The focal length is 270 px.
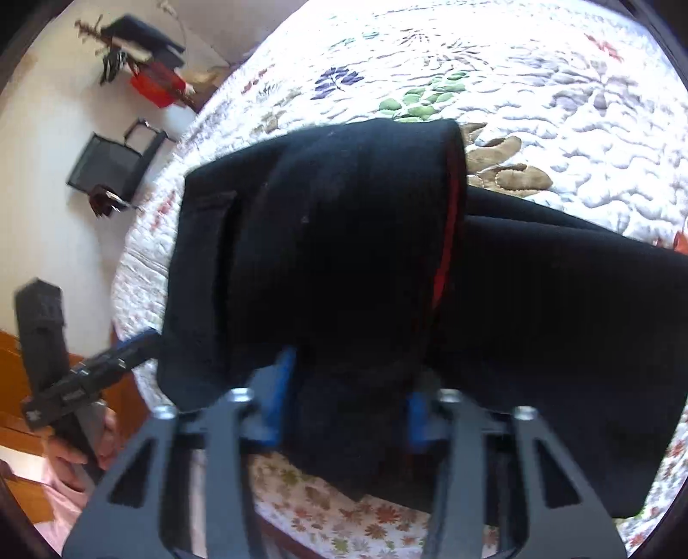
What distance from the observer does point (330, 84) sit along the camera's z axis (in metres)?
0.24

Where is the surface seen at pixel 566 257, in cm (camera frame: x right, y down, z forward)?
(10.0, -1.2, 8.8)

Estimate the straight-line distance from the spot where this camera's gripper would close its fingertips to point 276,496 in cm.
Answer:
11.6

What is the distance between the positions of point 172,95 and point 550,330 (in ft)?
7.50

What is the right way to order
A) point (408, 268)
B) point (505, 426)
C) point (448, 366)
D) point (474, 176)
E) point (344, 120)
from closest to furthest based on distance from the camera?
point (505, 426), point (408, 268), point (448, 366), point (474, 176), point (344, 120)

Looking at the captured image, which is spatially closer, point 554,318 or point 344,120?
point 554,318

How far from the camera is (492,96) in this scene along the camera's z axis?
0.14 m

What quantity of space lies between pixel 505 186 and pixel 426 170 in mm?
79

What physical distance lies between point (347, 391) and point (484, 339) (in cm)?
6.3

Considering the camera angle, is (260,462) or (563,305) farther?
(260,462)

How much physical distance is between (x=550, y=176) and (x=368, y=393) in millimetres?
153

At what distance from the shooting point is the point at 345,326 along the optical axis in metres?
0.10

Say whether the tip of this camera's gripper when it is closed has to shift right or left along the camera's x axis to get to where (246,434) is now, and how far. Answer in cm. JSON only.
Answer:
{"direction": "left", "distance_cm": 2.9}

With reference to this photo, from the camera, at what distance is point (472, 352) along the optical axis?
104 millimetres

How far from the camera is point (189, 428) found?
6.1 cm

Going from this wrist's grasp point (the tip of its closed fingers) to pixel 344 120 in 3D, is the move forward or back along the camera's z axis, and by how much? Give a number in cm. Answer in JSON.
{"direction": "forward", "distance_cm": 7.3}

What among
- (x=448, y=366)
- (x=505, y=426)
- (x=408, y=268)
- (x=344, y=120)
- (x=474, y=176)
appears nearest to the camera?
(x=505, y=426)

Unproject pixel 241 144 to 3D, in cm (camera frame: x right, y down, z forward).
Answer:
(-12.8, -17.0, 27.3)

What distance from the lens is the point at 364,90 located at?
208 millimetres

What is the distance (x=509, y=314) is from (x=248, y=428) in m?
0.11

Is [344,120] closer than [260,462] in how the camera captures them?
No

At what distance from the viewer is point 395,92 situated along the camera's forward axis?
189 mm

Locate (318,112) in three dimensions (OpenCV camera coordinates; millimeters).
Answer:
(-28, -170, 222)

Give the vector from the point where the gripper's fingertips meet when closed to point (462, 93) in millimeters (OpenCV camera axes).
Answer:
(91, -188, 27)

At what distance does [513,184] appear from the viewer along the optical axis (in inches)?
4.80

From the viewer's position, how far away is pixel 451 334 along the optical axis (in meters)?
0.11

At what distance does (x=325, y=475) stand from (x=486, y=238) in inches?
5.25
